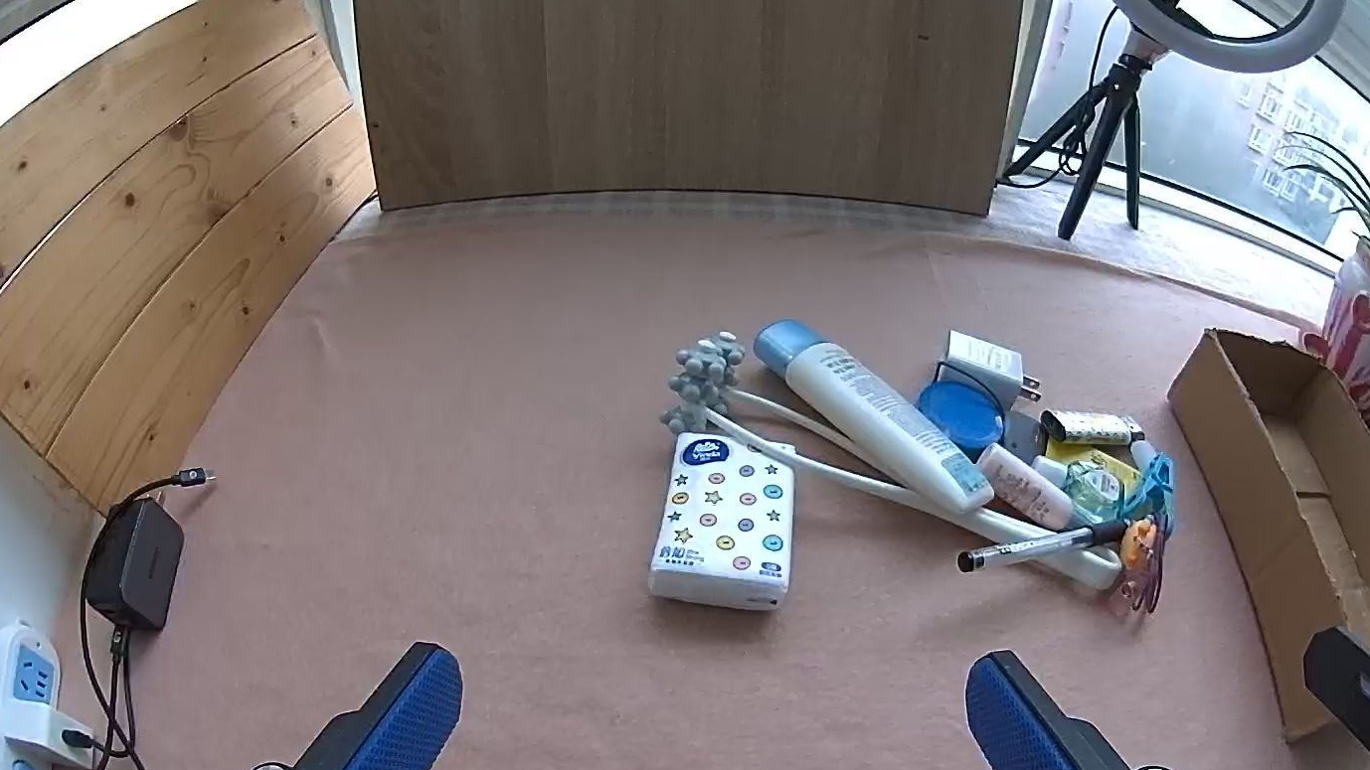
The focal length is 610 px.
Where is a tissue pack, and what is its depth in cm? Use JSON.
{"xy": [725, 523], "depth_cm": 24.6}
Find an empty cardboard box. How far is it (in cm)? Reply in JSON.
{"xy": [1240, 478], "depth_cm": 26.3}
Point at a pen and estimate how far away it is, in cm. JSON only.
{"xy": [1040, 549], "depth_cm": 24.3}
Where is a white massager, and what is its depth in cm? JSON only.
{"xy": [713, 379], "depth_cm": 28.1}
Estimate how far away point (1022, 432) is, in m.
0.307
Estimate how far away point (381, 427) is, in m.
0.311
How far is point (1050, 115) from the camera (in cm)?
51.1
